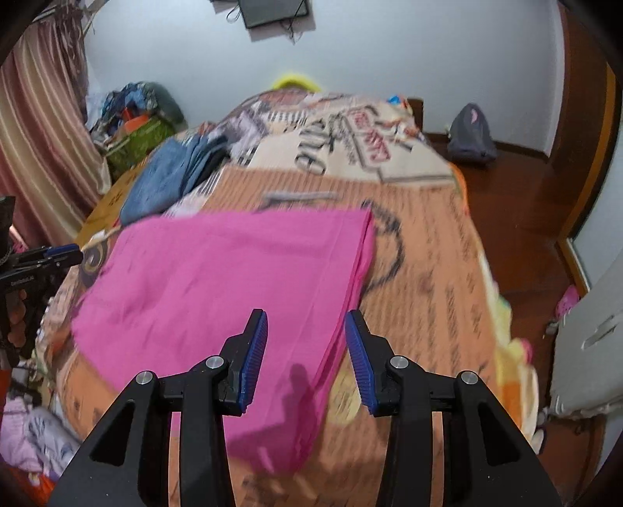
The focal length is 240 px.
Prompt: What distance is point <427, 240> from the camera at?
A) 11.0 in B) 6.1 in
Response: A

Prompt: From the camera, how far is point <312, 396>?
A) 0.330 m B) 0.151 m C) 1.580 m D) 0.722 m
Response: B

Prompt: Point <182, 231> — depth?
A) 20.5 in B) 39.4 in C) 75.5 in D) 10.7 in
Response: D

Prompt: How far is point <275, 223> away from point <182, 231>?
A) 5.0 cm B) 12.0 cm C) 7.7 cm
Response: B

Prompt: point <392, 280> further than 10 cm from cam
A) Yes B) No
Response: A

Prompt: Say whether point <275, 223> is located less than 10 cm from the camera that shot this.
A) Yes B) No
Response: B

